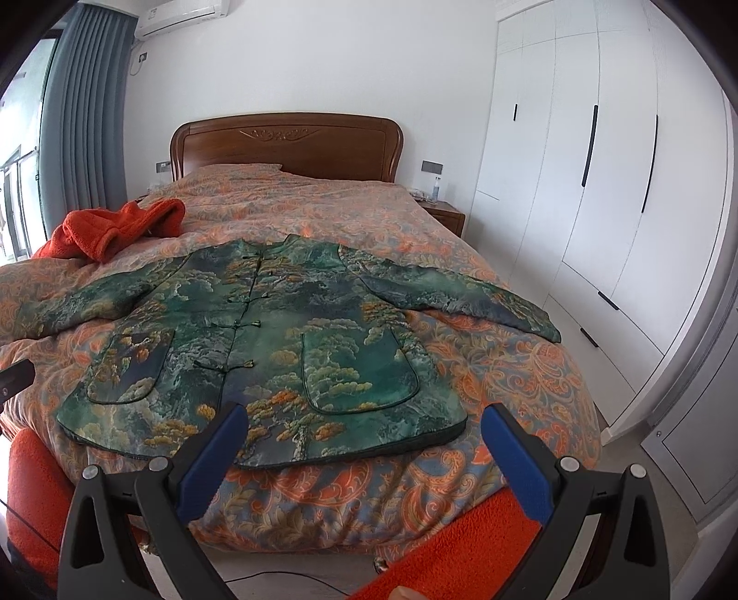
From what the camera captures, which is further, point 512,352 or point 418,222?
point 418,222

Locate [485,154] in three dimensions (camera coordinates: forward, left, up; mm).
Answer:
(1969, -1034, 1407)

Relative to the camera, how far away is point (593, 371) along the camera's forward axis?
1.049 metres

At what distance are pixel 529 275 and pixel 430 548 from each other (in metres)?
1.788

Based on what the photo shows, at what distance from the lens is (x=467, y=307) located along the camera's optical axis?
50.2 centimetres

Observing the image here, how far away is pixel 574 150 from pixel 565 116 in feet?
0.874

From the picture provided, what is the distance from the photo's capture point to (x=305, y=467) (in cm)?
26.1

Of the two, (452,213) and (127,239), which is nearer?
(127,239)

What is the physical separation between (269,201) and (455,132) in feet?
5.616

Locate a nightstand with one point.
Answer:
(445, 217)

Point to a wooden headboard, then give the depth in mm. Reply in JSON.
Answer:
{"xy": [286, 143], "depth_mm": 1691}

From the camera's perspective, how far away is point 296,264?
602 mm

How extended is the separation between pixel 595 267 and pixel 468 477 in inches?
54.39

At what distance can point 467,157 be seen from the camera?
6.549 ft

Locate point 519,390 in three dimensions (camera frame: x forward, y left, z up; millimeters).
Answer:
(357, -224, -103)

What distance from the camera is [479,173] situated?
2.086 m

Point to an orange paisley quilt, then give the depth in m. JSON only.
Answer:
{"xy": [485, 369], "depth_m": 0.397}

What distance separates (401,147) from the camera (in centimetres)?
185.1

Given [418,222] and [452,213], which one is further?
[452,213]

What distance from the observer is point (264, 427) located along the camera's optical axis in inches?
10.61
